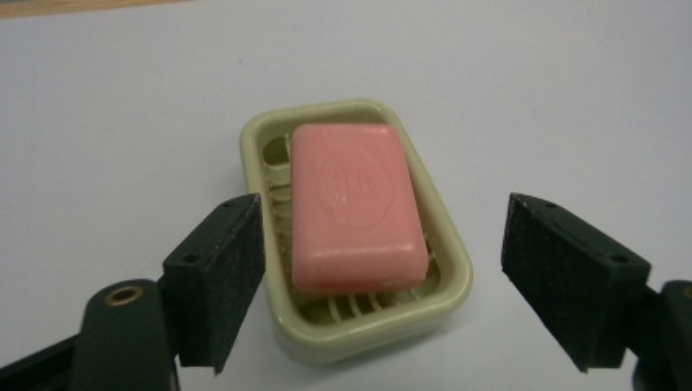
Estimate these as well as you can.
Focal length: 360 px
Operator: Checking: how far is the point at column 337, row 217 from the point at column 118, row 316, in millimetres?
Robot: My estimate is 87 millimetres.
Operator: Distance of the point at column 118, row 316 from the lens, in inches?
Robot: Roughly 2.3 inches.
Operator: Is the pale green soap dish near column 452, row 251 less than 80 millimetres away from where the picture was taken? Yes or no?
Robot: No.
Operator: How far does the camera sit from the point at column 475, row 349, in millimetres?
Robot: That's 161 millimetres.
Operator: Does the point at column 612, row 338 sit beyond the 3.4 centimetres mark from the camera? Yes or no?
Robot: Yes.
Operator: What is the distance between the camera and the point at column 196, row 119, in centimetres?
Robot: I'd estimate 22.4 centimetres.
